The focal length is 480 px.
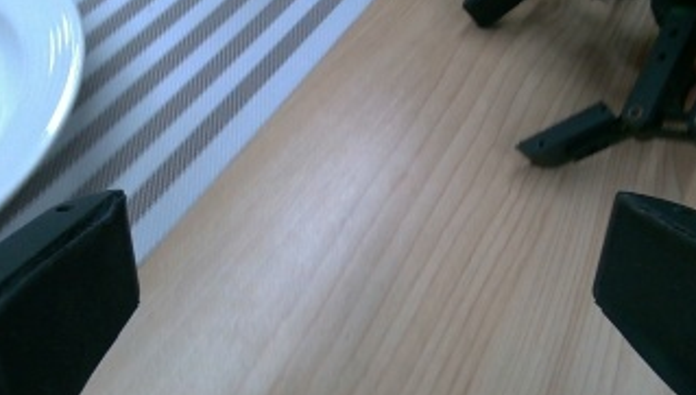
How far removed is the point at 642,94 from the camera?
192 millimetres

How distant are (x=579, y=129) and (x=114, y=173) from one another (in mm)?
207

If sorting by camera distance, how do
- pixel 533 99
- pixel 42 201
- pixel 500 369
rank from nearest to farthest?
pixel 500 369
pixel 42 201
pixel 533 99

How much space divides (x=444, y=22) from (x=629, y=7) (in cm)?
11.7

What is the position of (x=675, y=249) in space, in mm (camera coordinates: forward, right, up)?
(73, 50, -8)

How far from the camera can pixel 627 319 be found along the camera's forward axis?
0.273 ft

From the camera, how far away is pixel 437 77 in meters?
0.26

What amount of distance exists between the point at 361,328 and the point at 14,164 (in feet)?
0.48

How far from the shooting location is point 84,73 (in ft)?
0.80

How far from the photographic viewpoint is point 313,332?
0.19 metres

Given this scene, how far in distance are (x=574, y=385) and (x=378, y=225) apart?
0.329 feet

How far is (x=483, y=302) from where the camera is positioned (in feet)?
0.65

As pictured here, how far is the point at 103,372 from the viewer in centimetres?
17.4

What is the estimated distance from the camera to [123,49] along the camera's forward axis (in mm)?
253

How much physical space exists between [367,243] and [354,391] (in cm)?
6.2

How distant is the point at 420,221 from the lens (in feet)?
0.70

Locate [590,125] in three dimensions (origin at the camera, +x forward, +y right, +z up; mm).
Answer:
(203, 102, 30)

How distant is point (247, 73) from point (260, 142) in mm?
46

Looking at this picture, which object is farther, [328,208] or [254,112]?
[254,112]

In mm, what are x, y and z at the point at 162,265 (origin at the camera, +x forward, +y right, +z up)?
(196, -78, -28)

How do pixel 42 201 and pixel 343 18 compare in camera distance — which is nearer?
pixel 42 201

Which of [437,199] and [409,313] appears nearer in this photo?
[409,313]

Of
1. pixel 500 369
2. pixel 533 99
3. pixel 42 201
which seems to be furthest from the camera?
pixel 533 99
